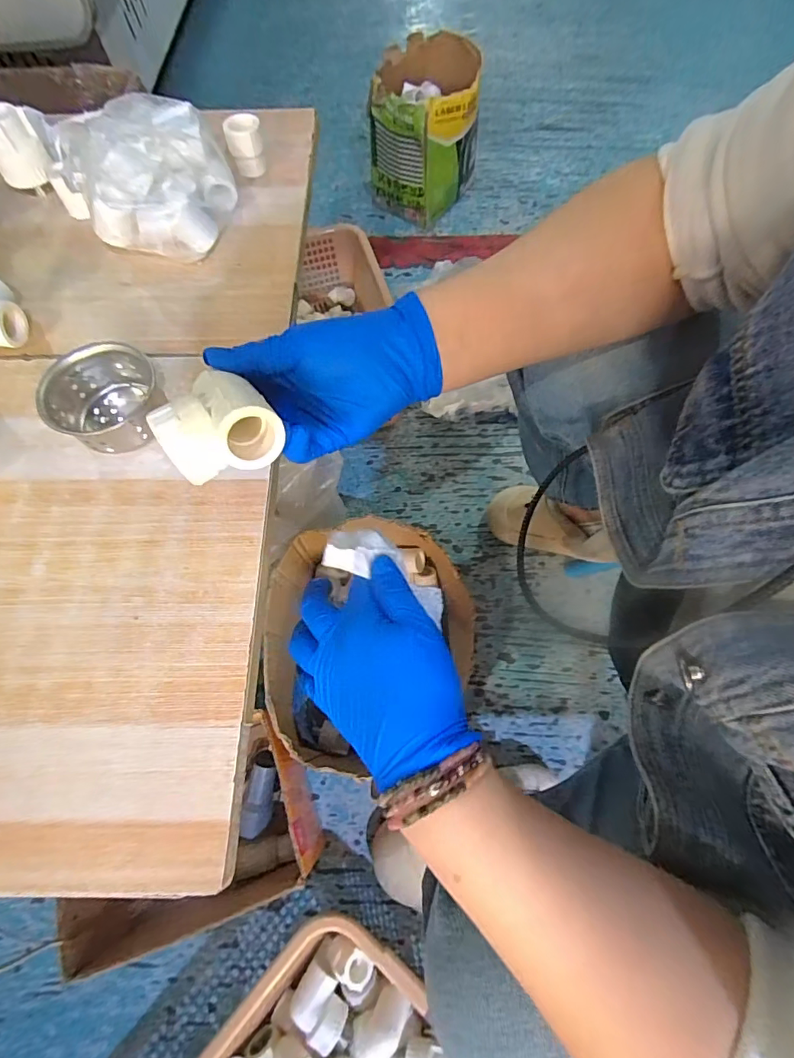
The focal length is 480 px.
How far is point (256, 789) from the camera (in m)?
0.611
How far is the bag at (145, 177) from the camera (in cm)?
40.4
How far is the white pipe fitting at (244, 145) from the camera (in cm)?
45.1
